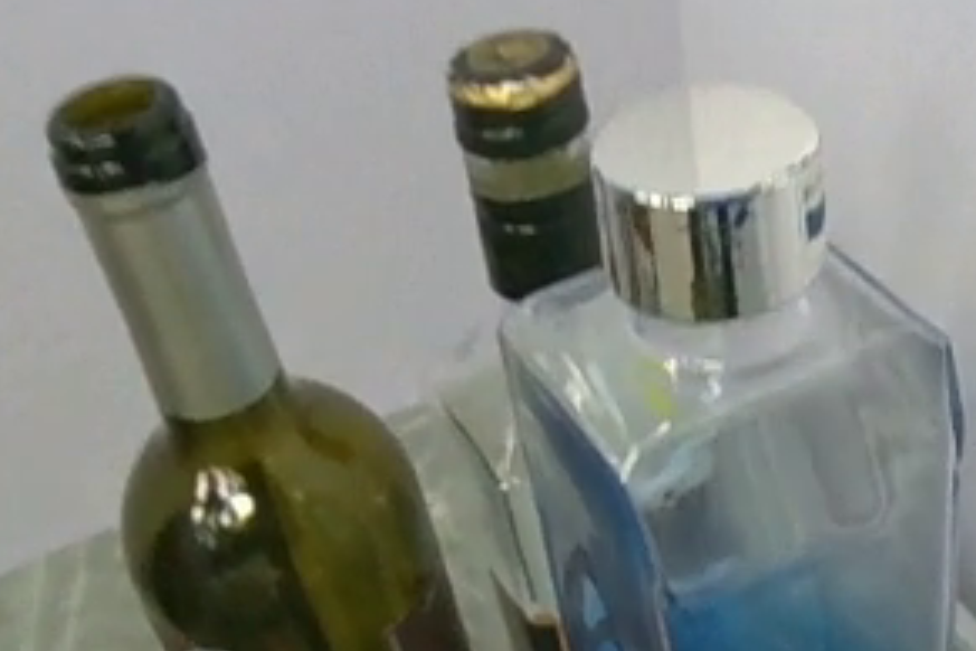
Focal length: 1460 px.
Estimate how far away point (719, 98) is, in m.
0.218
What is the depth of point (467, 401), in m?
0.360
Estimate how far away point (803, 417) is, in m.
0.226
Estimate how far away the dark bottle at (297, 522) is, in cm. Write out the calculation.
True span ≈ 7.1 cm
Opposite edges: (135, 576), (418, 482)
Apparent span = √((418 - 135)² + (576 - 482)²) = 298 px
Depth = focal length · true span / apparent span = 1460 · 7.1 / 298 = 34.8 cm
